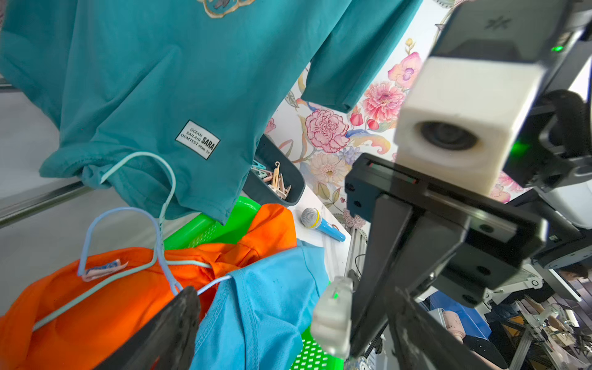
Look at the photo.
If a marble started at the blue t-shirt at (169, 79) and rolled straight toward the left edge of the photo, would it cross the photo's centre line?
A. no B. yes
A
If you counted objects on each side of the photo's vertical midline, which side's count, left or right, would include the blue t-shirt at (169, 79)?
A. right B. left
B
